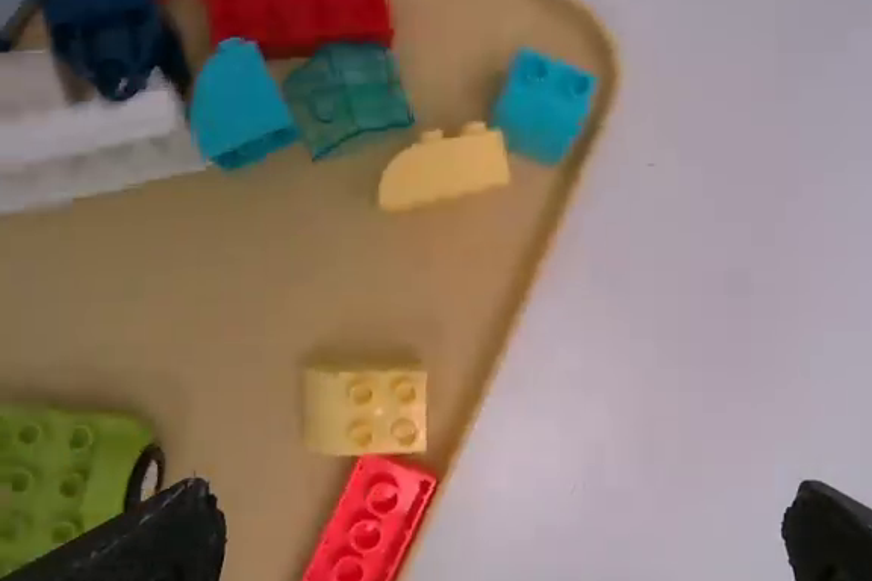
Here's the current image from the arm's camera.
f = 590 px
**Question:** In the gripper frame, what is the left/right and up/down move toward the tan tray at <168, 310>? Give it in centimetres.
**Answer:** You'd move 12.7 cm left and 3.0 cm down.

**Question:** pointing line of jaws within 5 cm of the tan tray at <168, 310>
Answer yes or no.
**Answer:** No.

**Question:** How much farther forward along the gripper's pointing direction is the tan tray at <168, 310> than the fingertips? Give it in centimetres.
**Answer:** Around 13.1 cm to go.

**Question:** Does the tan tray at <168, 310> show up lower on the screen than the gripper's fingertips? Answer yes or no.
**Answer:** No.

